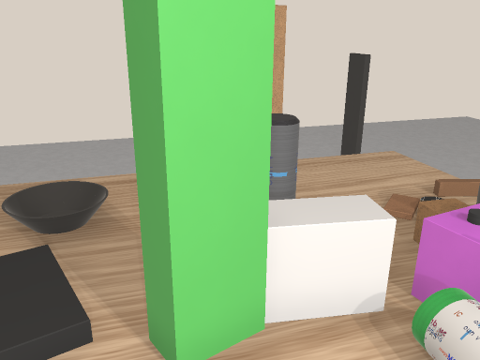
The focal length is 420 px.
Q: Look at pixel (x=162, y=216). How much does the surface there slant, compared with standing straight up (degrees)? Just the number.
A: 0
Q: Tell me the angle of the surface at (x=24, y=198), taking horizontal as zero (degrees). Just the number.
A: 52
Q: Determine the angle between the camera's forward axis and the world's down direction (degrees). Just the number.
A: 70
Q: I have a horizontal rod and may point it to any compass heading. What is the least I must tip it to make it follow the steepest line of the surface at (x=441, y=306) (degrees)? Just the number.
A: 34
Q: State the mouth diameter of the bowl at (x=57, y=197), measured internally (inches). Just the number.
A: 4.6
